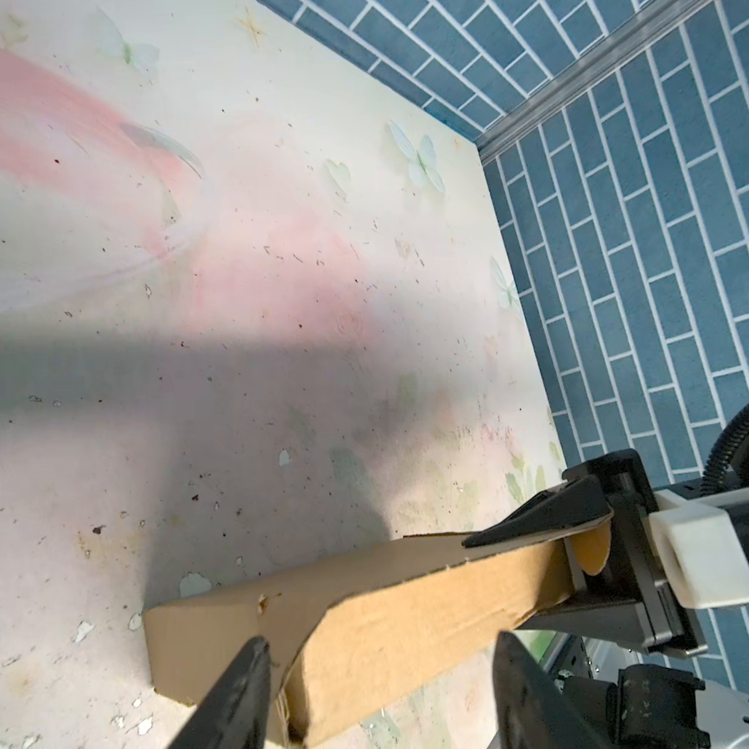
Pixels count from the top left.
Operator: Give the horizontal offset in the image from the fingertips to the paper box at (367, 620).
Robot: left by 0.2cm
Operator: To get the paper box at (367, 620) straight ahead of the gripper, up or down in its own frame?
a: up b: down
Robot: b
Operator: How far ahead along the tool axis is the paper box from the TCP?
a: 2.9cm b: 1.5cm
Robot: a
